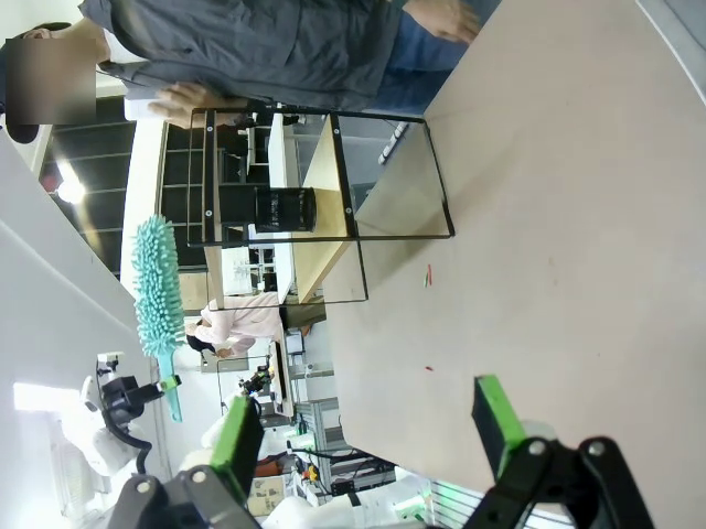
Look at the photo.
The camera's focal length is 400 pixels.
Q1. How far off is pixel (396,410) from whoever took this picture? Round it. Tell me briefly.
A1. That's 0.79m.

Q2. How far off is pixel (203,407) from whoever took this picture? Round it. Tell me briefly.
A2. That's 5.25m.

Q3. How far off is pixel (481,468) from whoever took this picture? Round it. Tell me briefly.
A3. That's 0.50m.

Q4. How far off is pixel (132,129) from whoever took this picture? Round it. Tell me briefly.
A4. That's 5.32m.

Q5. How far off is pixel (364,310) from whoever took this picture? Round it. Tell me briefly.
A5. That's 0.94m.

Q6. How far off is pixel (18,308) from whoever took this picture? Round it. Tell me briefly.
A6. That's 1.82m.

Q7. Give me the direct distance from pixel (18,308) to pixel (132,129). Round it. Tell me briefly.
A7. It's about 4.52m.

